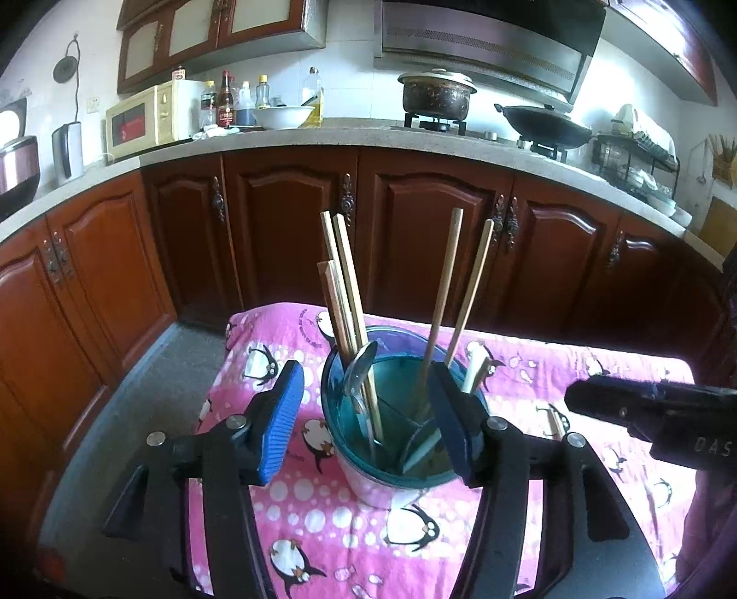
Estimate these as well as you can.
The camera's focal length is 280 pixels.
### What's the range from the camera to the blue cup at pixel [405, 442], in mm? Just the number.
199

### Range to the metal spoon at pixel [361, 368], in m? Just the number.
0.17

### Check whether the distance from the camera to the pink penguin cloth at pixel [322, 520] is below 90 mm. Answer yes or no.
no

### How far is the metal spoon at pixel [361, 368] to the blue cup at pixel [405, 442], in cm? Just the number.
8

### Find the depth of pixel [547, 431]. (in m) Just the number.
0.27

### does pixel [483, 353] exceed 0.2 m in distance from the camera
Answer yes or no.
yes

